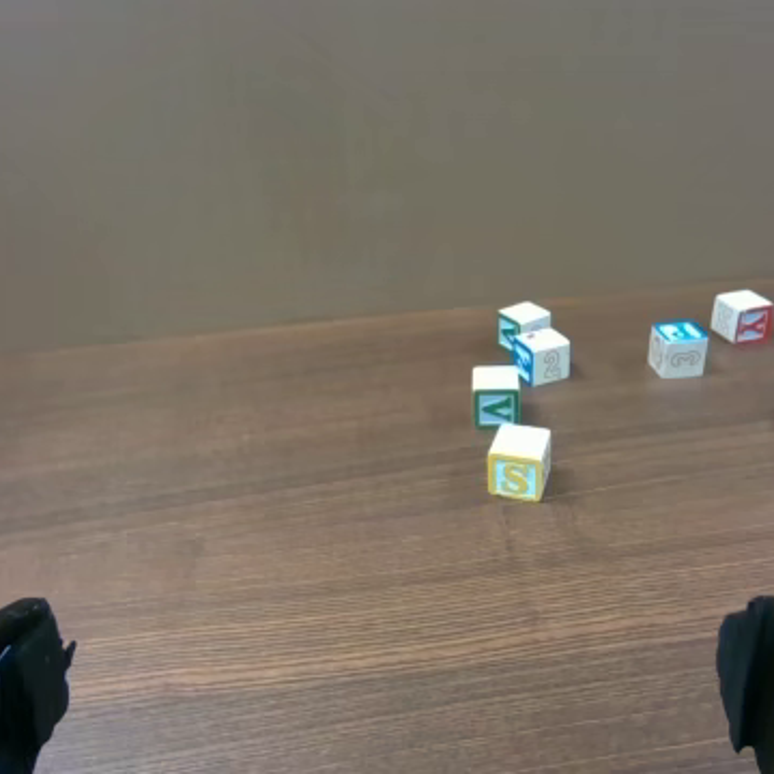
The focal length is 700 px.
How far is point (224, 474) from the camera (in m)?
0.433
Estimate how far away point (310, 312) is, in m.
0.627
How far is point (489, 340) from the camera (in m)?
0.568
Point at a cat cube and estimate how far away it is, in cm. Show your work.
Position in the image: (519, 452)
Edge pixels: (519, 426), (519, 497)
Span in the image = 497 − 426 = 71 px
Physical span ≈ 4.0 cm
Depth = focal length × physical span ÷ span in the image = 700 × 4.0 ÷ 71 = 39.4 cm
